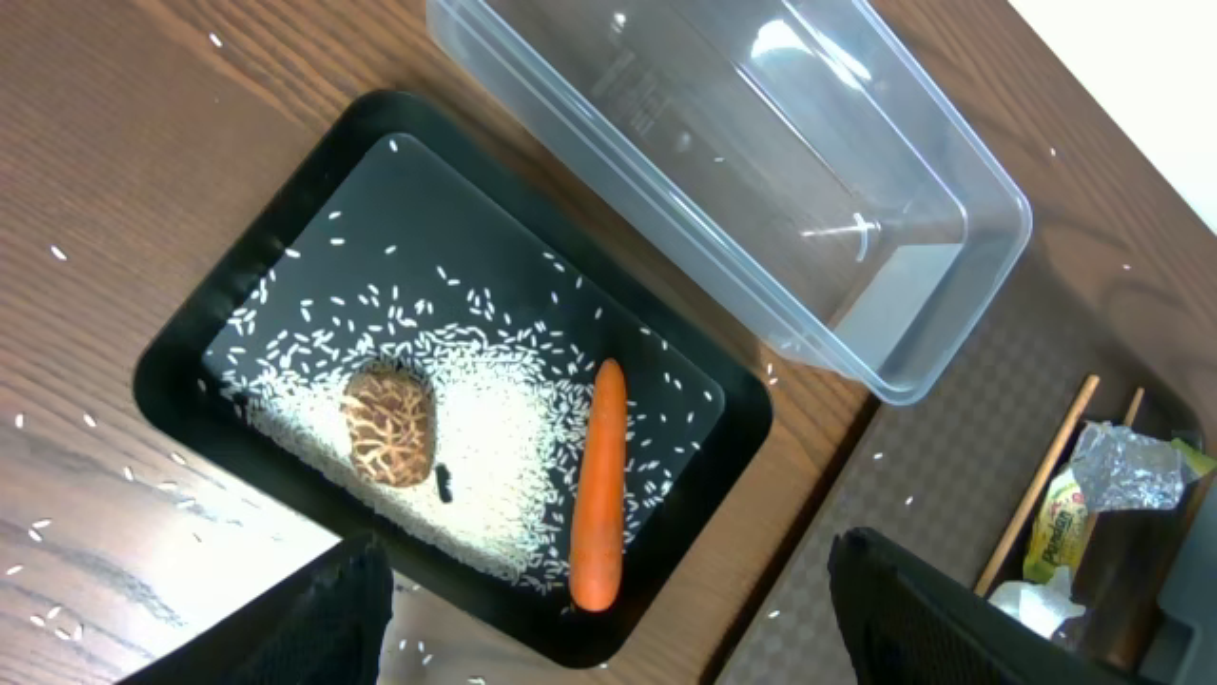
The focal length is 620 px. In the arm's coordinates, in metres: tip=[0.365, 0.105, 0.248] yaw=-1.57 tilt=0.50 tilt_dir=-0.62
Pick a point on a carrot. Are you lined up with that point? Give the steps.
Carrot: at (598, 526)
Where the gripper would land: (468, 379)
Offset right in the picture: about 0.067 m
Offset up in the picture: about -0.080 m
Picture right, in the arm's axes = (cos(yaw), sin(yaw)) = (cos(-1.57), sin(-1.57)) = (0.001, -1.000)
Picture up, in the arm's axes = (-sin(yaw), cos(yaw)) = (1.000, 0.001)
Move = offset right * picture right + offset up * picture up = 0.067 * (0.001, -1.000) + (-0.080) * (1.000, 0.001) = (-0.080, -0.067) m
Target = tip + move = (0.365, 0.105) + (-0.080, -0.067) = (0.285, 0.038) m
Length of the move = sqrt((-0.080)^2 + (-0.067)^2) = 0.104 m
Lined up (within 0.02 m)? 0.104 >= 0.02, so no
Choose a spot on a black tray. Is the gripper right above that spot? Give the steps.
Black tray: at (577, 638)
Where the gripper would land: (468, 379)
Offset right in the picture: about 0.059 m
Offset up in the picture: about -0.148 m
Picture right, in the arm's axes = (cos(yaw), sin(yaw)) = (cos(-1.57), sin(-1.57)) = (0.001, -1.000)
Picture up, in the arm's axes = (-sin(yaw), cos(yaw)) = (1.000, 0.001)
Move = offset right * picture right + offset up * picture up = 0.059 * (0.001, -1.000) + (-0.148) * (1.000, 0.001) = (-0.148, -0.059) m
Target = tip + move = (0.365, 0.105) + (-0.148, -0.059) = (0.217, 0.046) m
Length of the move = sqrt((-0.148)^2 + (-0.059)^2) = 0.159 m
Lined up (within 0.02 m)? 0.159 >= 0.02, so no
